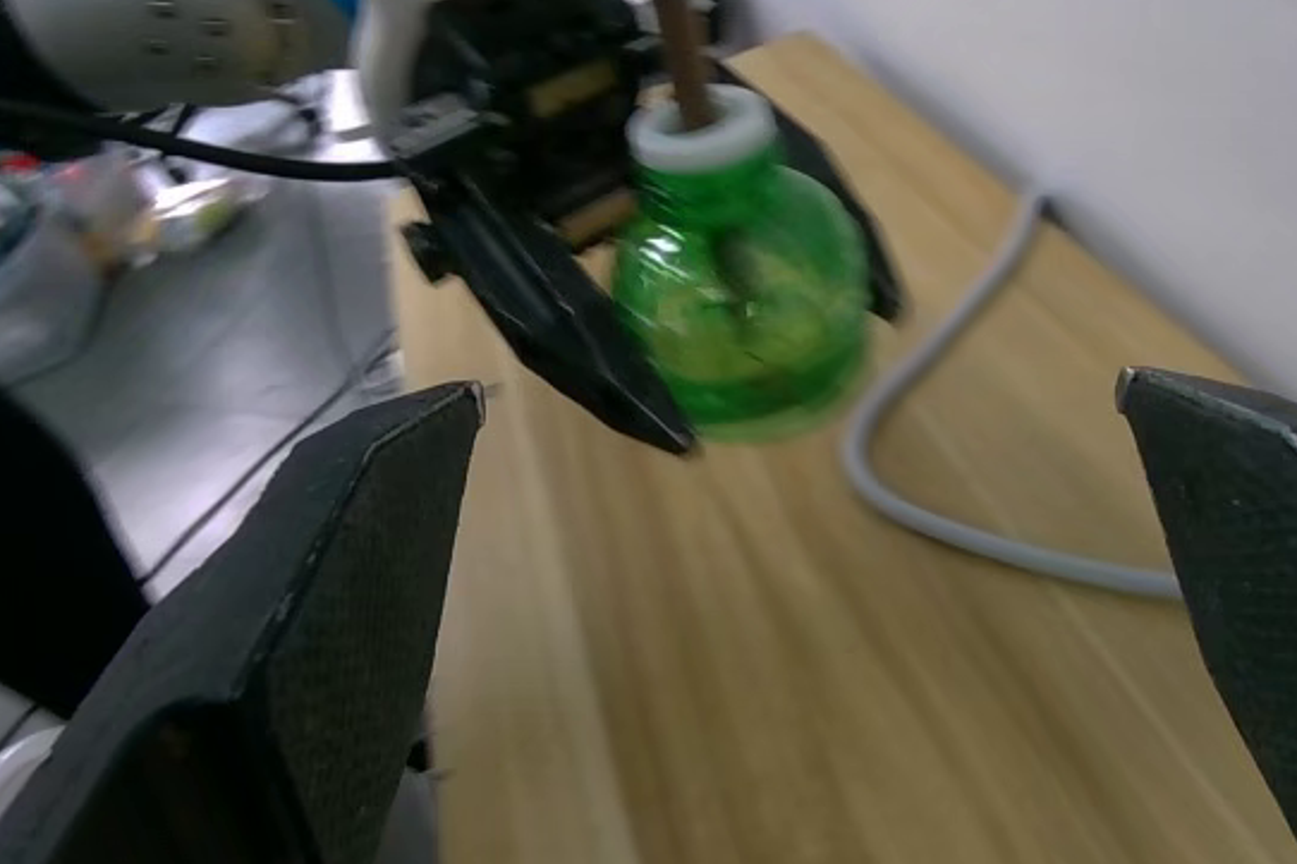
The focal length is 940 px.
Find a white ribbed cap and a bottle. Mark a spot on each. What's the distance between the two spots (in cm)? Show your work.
White ribbed cap: at (743, 130), depth ≈ 14.9 cm
Bottle: at (738, 266), depth ≈ 15.7 cm
Difference across the image ≈ 2.1 cm
Depth difference = 15.7 - 14.9 = 0.8 cm
Distance = √(difference across the image² + depth difference²) = √(2.1² + 0.8²) = 2.2 cm
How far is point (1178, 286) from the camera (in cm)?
35.7
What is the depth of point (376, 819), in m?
0.072
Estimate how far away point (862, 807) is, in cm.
25.2
